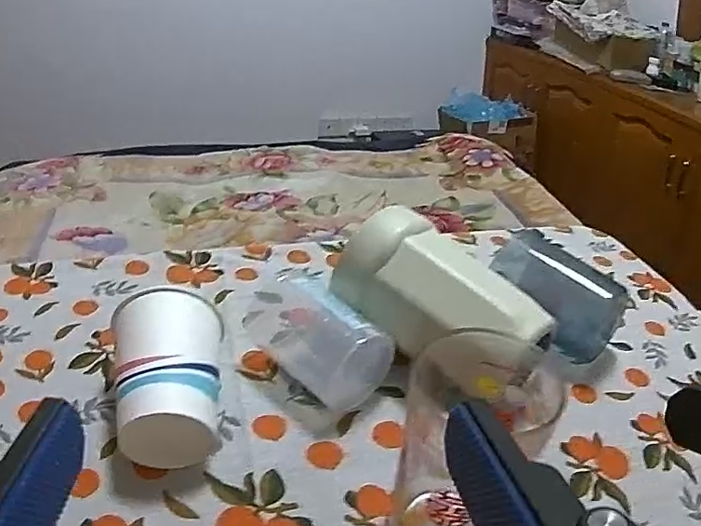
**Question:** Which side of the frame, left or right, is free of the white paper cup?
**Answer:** right

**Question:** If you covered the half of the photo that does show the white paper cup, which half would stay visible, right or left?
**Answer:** right

